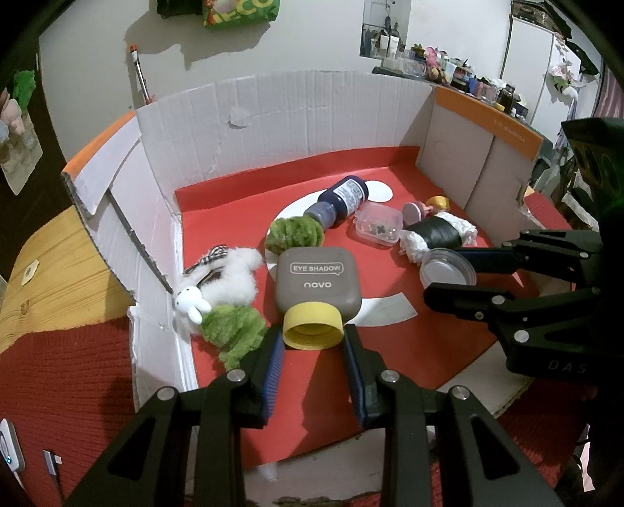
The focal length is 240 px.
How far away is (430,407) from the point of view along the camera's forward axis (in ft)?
0.199

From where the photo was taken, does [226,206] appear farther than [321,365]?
Yes

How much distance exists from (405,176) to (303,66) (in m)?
1.091

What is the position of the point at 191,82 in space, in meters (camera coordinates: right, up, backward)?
(-0.551, 0.865, -0.728)

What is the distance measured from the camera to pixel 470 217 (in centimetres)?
19.2

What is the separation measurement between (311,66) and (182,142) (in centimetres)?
113.5

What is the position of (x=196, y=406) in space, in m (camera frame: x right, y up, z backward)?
(-0.038, -0.044, -0.062)

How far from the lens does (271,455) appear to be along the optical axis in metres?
0.087

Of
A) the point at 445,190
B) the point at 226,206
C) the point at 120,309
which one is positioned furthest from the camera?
the point at 445,190

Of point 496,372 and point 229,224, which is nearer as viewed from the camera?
point 496,372

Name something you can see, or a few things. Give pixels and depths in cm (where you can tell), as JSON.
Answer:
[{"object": "green fuzzy tuft", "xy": [230, 326], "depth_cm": 10.7}, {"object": "grey rounded-square eye shadow case", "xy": [317, 285], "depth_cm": 12.4}, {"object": "round yellow plastic cap", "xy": [313, 326]}, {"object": "fluffy white bunny toy", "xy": [222, 283], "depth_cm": 11.9}, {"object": "white label", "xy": [346, 197], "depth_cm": 16.7}, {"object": "red floor", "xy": [224, 214], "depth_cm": 18.0}]

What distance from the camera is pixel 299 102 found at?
16.9 centimetres

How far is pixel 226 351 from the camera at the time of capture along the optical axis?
0.344 feet

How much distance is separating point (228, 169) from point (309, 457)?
217mm

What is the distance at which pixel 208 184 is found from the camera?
180 mm

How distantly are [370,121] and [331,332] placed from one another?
20.8 cm

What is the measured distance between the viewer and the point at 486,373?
106mm

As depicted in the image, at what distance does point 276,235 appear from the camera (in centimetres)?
14.6
